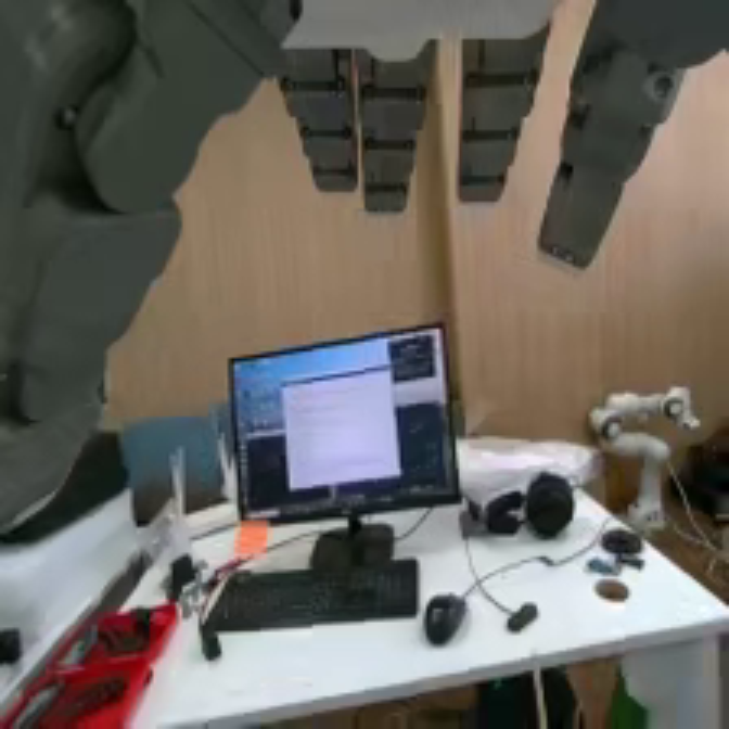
What distance separates point (336, 506) from the camera in metres?
Answer:
1.08
By what amount is point (711, 196) deeper than the red trays seen at (138, 652) in metres?
Answer:
1.85
Is point (639, 388) at less than 1.2 meters from the camera? Write 1 for yes and 0 for no.
Answer:
0
